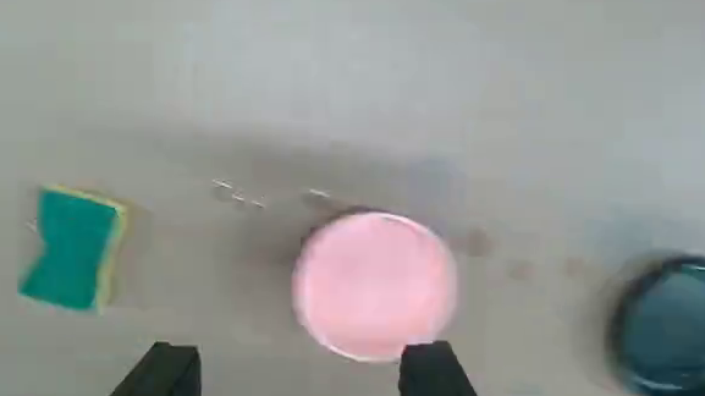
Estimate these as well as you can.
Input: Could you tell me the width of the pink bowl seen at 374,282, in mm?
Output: 153 millimetres
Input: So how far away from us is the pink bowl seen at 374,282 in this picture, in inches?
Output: 17.5 inches
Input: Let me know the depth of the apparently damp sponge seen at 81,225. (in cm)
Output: 43.0 centimetres
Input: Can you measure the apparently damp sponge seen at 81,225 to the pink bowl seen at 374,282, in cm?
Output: 27.5 centimetres
